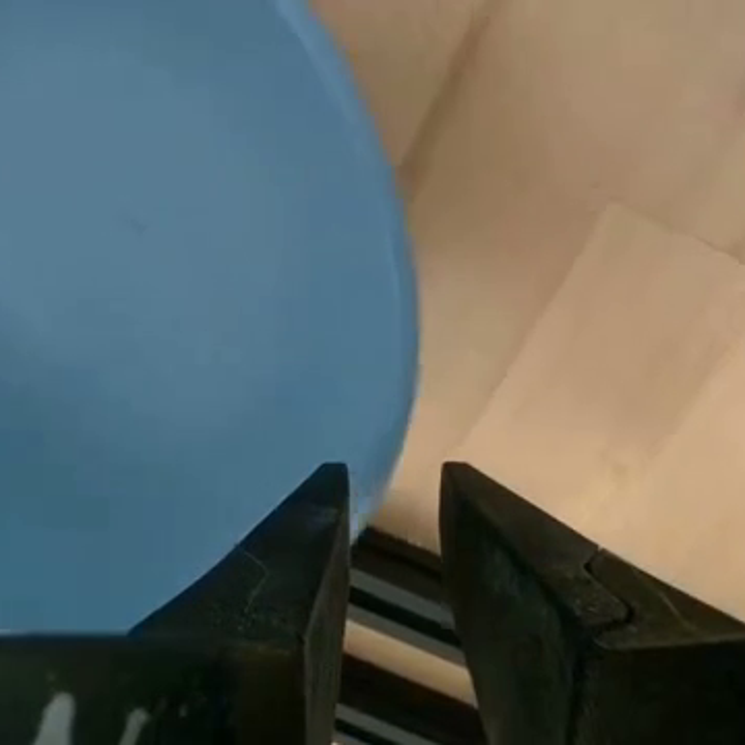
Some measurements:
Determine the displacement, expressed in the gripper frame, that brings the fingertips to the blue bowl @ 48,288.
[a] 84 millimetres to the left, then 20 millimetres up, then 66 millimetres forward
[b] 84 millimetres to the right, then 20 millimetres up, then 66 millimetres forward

a

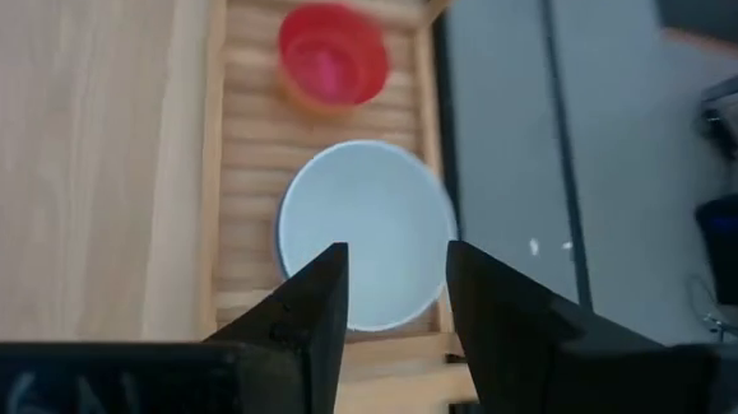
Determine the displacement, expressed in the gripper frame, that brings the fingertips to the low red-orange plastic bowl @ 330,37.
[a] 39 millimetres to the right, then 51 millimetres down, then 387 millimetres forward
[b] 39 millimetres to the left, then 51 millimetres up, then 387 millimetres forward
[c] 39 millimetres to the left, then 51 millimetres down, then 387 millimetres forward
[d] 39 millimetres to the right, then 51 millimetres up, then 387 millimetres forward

b

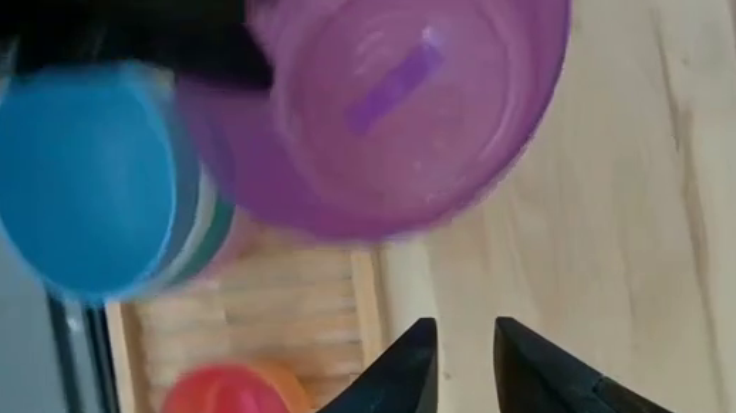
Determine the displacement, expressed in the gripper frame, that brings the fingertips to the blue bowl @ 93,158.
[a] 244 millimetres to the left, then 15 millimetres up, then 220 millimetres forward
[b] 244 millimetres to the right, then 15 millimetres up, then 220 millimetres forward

a

